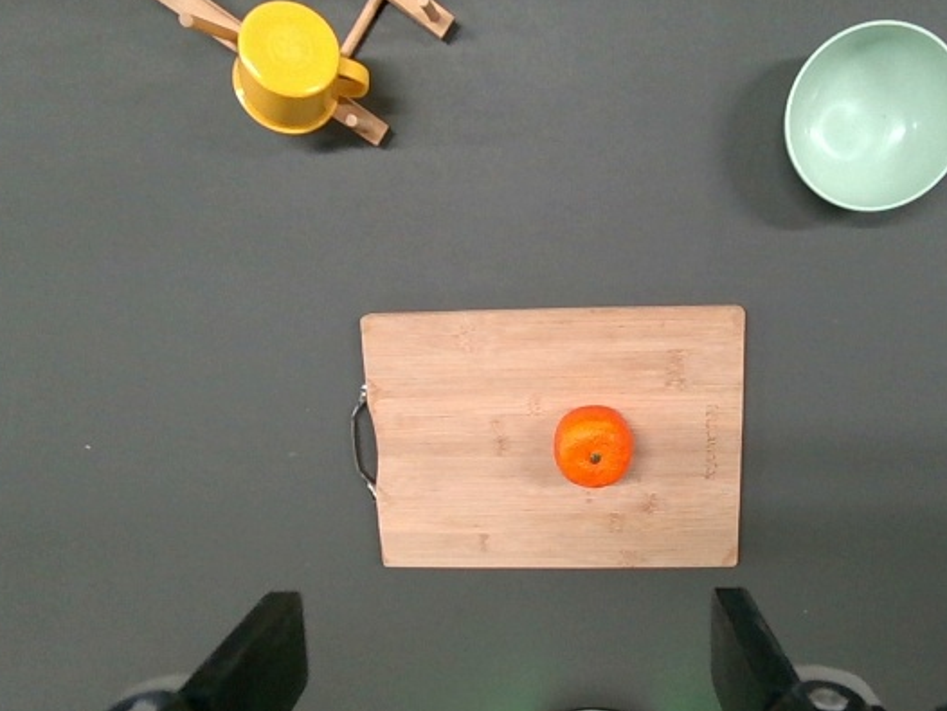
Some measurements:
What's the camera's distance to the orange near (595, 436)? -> Approx. 22.2 inches
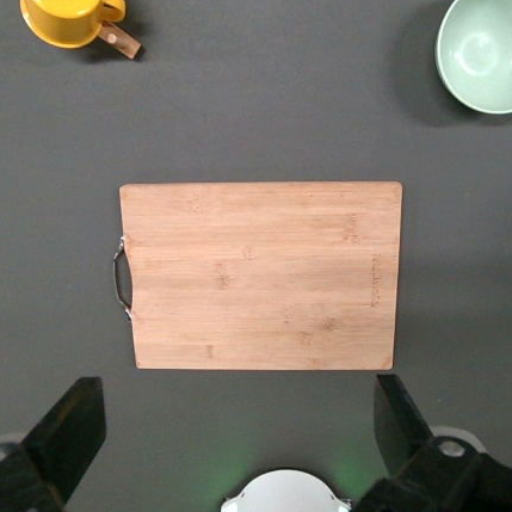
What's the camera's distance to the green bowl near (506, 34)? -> Approx. 19.4 inches
